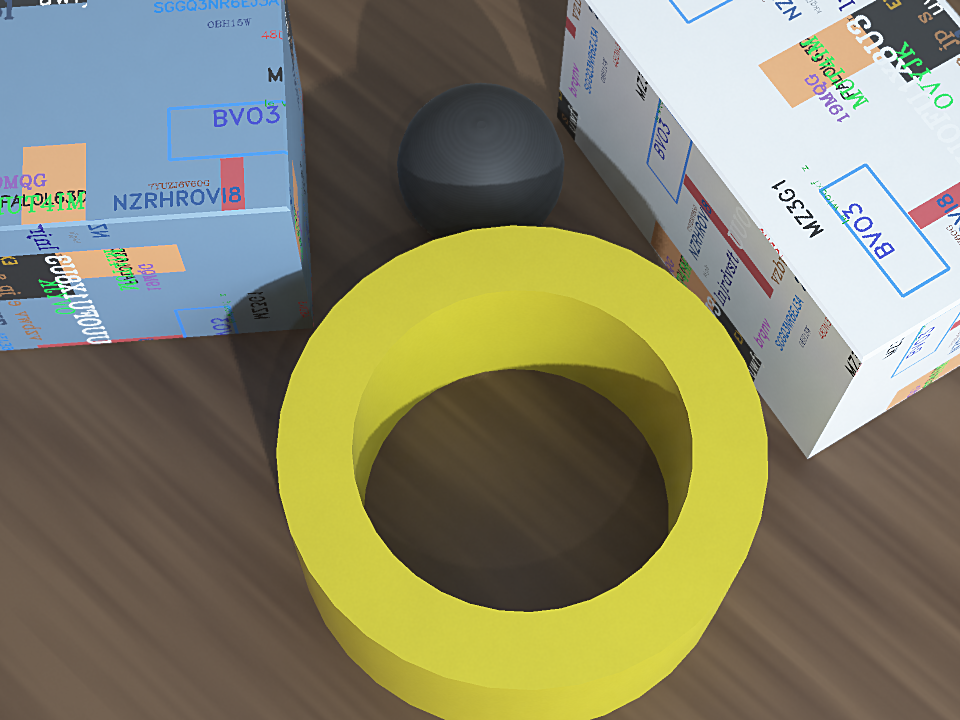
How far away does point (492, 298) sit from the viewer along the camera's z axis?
0.397 metres

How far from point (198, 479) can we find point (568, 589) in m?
0.096

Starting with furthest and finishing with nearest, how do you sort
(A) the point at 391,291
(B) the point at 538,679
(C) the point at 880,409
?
1. (C) the point at 880,409
2. (A) the point at 391,291
3. (B) the point at 538,679

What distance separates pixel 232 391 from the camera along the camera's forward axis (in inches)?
17.14

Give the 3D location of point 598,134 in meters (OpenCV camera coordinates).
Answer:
(0.031, -0.059, 0.444)

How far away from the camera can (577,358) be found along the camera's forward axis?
1.390 feet

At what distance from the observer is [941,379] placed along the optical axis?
17.26 inches

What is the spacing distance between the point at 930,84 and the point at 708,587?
0.130 metres

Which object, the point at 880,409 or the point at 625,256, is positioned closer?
the point at 625,256

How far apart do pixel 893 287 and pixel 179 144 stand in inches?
6.43

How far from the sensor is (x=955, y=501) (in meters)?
0.426

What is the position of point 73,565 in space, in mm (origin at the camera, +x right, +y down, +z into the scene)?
(-100, 50, 417)

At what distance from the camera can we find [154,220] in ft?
1.247

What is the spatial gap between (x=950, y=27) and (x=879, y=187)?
48 millimetres

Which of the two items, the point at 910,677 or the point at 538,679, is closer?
the point at 538,679

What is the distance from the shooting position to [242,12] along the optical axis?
0.400 metres

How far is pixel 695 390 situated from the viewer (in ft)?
1.263
